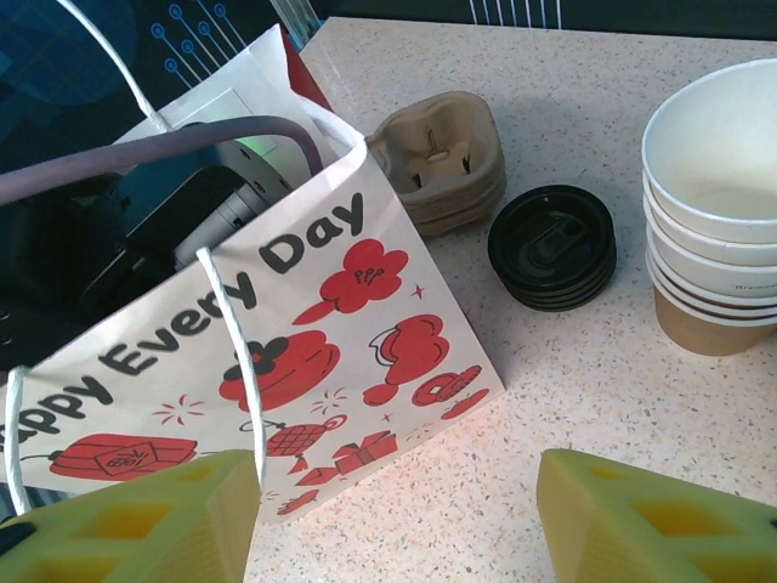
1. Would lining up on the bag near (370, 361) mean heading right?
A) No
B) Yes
A)
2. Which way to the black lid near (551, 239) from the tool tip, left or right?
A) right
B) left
A)
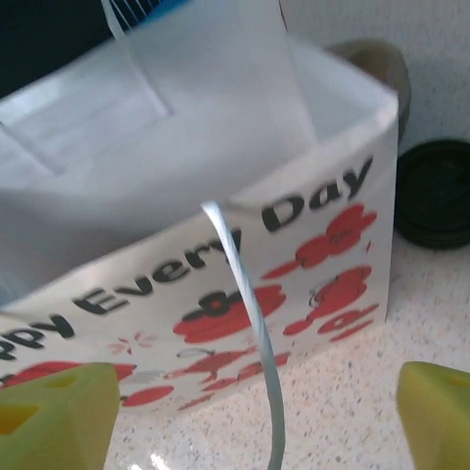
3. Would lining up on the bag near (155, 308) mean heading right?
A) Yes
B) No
B)
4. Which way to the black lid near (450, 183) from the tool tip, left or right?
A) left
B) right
B)
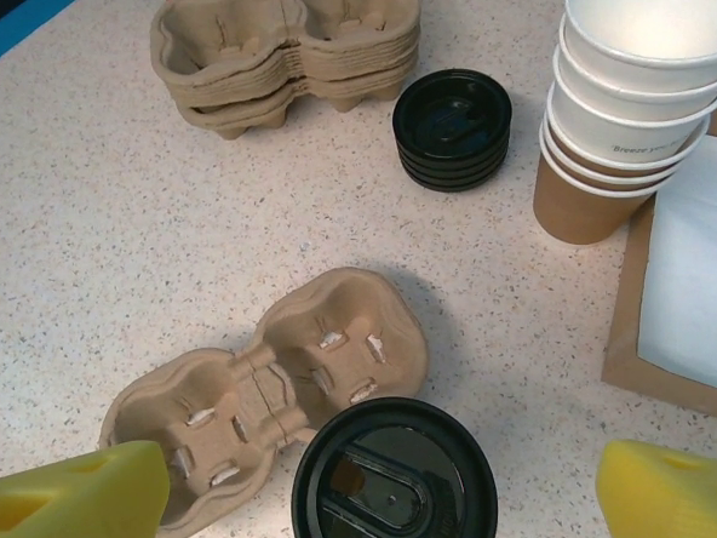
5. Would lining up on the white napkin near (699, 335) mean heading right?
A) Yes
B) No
A)
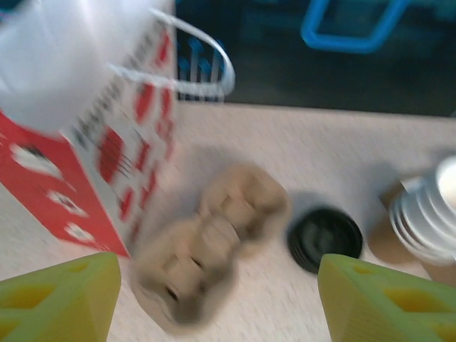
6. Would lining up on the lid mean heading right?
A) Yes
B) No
A)
